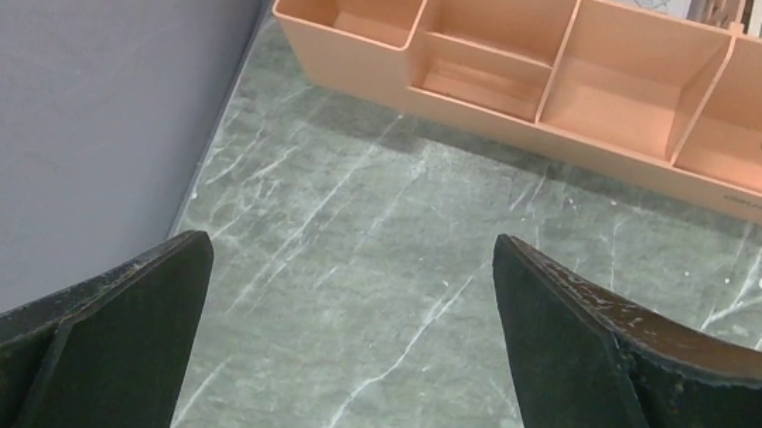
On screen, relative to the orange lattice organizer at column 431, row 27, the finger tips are lower.
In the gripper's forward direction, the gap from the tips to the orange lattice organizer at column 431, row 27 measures 21 cm.
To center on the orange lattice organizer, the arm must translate right.
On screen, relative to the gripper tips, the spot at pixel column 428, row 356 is lower.
